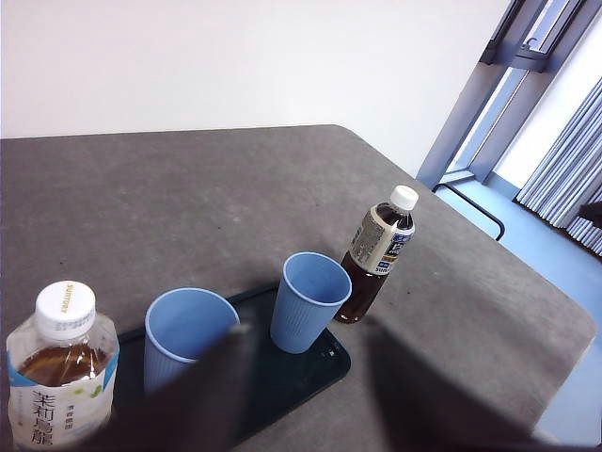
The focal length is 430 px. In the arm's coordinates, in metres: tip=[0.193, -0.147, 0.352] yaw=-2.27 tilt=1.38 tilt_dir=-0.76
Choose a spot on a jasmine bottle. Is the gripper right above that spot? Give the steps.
Jasmine bottle: at (61, 367)
Spot straight below the gripper: below the image
Offset right in the image ≈ -0.107 m
Offset up in the image ≈ 0.081 m
Image right, in the arm's axes = (cos(yaw), sin(yaw)) = (cos(-2.27), sin(-2.27)) = (-0.644, -0.765)
Image up, in the arm's axes = (-sin(yaw), cos(yaw)) = (0.765, -0.644)
Move = offset right × image right + offset up × image up = -0.107 × (-0.644, -0.765) + 0.081 × (0.765, -0.644) = (0.131, 0.030) m
Target = tip + move = (0.193, -0.147) + (0.131, 0.030) = (0.324, -0.117) m
Distance to move = √(0.131² + 0.030²) = 0.134 m
Lined up (within 0.02 m)? 0.134 ≥ 0.02, so no
